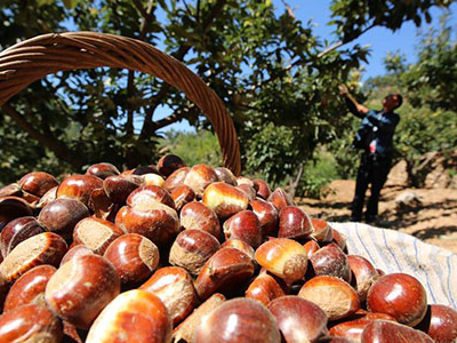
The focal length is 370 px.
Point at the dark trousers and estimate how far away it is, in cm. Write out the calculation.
Location: (375, 180)
Endpoints: (359, 220), (377, 157)
Apparent size = √((377 - 359)² + (220 - 157)²) = 66 px
Physical size ≈ 86.8 cm
Distance from the camera = focal length × physical size / apparent size = 370 × 86.8 / 66 = 486.6 cm
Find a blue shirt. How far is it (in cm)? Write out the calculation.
Location: (379, 130)
Endpoints: (375, 111), (384, 156)
Apparent size = √((384 - 375)² + (156 - 111)²) = 46 px
Physical size ≈ 58.1 cm
Distance from the camera = focal length × physical size / apparent size = 370 × 58.1 / 46 = 467.3 cm
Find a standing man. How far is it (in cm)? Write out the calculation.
Location: (373, 150)
Endpoints: (367, 221), (384, 97)
Apparent size = √((384 - 367)² + (221 - 97)²) = 125 px
Physical size ≈ 161.2 cm
Distance from the camera = focal length × physical size / apparent size = 370 × 161.2 / 125 = 477.2 cm
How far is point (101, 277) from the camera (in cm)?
136.8
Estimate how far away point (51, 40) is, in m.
1.632
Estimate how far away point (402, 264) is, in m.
1.892
